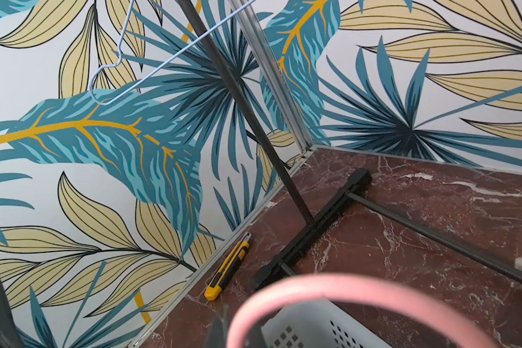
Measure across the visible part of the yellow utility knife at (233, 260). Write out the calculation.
Real span ≈ 15.3 cm
Opposite edges: (207, 299), (250, 235)
Span in the image = √((250 − 207)² + (299 − 235)²) = 77 px
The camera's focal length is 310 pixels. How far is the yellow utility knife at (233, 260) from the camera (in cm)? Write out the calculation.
Depth = focal length × real span / span in the image = 310 × 15.3 / 77 = 61.6 cm
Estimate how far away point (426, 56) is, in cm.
52.8
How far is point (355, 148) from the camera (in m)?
0.789
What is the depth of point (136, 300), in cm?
72.3
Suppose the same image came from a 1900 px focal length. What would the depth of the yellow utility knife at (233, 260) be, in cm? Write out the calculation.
Depth = focal length × real span / span in the image = 1900 × 15.3 / 77 = 377.5 cm
